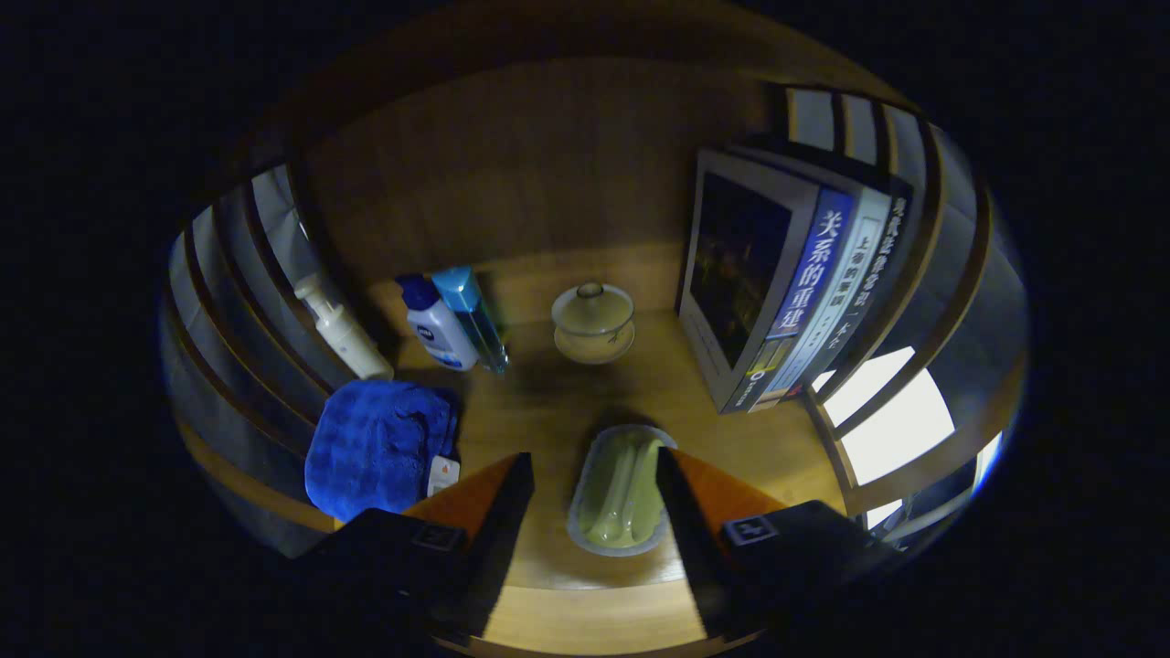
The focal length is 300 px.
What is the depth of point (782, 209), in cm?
13.2
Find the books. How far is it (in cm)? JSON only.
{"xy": [794, 291], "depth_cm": 15.0}
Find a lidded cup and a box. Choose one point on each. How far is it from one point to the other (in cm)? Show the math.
Lidded cup: pixel (591, 320), depth ≈ 29.2 cm
Box: pixel (621, 494), depth ≈ 17.8 cm
Gap across the image ≈ 14.4 cm
Depth gap = 29.2 - 17.8 = 11.4 cm
Straight-line distance = sqrt(gap across the image^2 + depth gap^2) = sqrt(14.4^2 + 11.4^2) = 18.4 cm
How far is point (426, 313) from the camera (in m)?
0.266
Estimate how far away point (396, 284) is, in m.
0.322
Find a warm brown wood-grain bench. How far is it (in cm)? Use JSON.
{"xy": [548, 411], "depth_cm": 29.5}
